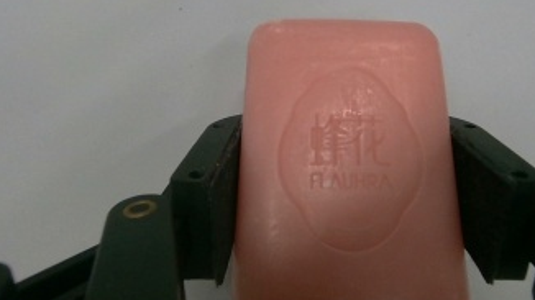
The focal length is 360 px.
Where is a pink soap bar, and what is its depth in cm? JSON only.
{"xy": [348, 248], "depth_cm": 7.5}
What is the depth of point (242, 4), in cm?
12.8
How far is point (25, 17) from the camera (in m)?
0.123
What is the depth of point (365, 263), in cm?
7.4
